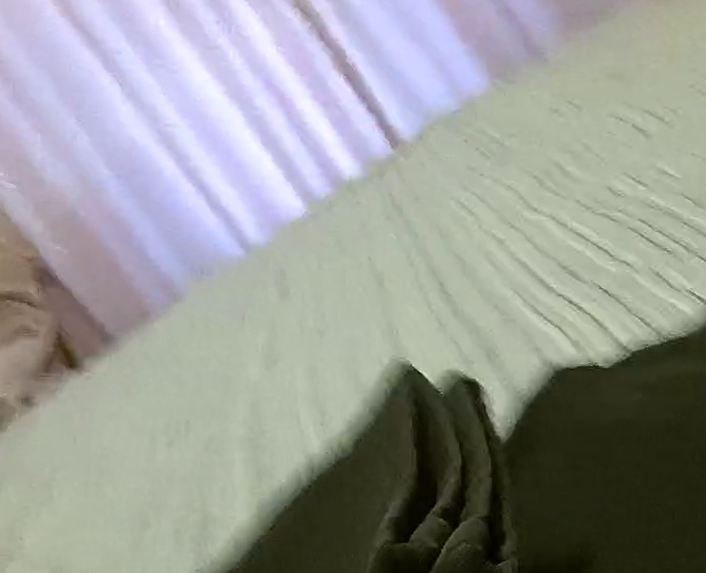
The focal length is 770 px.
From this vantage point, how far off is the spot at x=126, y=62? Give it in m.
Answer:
1.9
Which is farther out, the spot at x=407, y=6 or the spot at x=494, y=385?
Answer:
spot at x=407, y=6
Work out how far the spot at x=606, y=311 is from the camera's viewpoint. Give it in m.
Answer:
0.5
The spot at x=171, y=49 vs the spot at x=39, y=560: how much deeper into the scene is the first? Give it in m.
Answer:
1.2
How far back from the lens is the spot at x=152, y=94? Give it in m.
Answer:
1.9
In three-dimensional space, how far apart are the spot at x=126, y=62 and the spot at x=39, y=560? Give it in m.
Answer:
1.5
